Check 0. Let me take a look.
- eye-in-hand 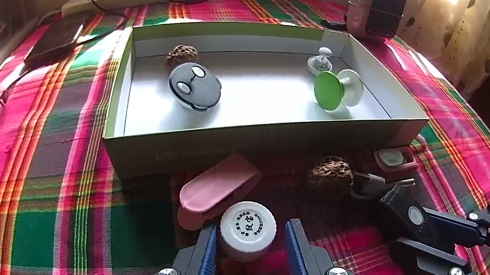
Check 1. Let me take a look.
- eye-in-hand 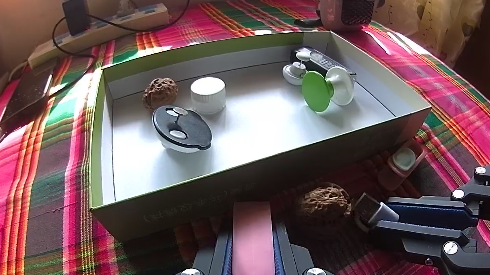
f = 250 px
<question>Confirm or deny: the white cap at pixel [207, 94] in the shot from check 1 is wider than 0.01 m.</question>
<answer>yes</answer>
